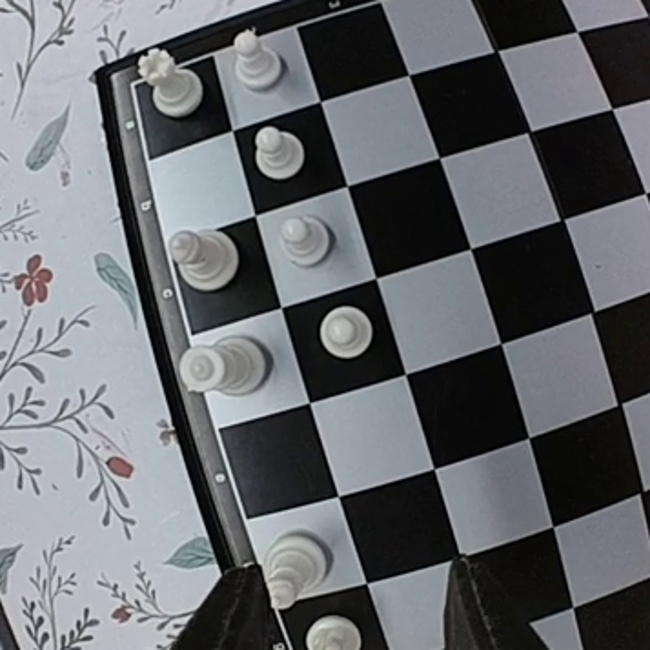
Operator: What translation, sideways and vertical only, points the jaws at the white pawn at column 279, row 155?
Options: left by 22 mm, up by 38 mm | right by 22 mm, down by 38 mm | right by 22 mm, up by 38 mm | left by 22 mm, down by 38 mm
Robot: left by 22 mm, up by 38 mm
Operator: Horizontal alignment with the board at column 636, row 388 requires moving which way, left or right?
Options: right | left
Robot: right
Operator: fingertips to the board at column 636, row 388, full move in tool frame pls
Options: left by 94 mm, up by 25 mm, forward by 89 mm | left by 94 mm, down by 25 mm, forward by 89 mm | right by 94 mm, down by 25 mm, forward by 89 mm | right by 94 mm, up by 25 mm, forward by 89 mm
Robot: right by 94 mm, down by 25 mm, forward by 89 mm
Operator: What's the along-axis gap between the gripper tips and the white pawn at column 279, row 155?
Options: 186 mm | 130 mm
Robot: 130 mm
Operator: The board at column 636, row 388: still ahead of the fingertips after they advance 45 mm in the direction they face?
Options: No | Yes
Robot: Yes
